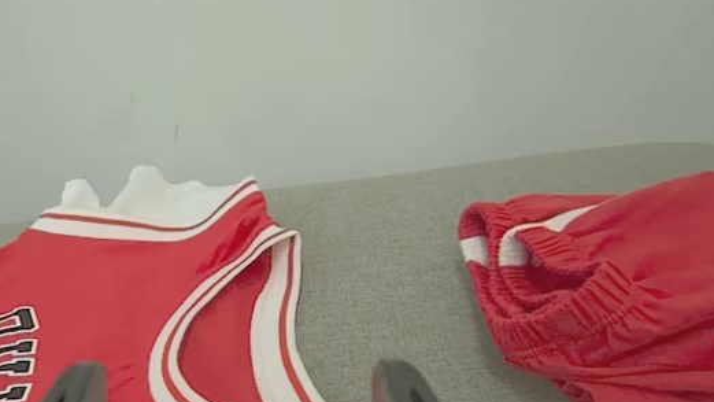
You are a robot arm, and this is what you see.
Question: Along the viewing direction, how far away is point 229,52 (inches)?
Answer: 22.6 in

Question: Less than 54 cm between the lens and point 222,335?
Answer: yes

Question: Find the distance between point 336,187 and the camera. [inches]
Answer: 18.3 in

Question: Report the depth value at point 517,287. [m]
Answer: 0.291 m

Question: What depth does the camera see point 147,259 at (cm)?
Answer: 35.7 cm

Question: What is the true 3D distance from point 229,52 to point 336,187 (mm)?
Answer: 181 mm

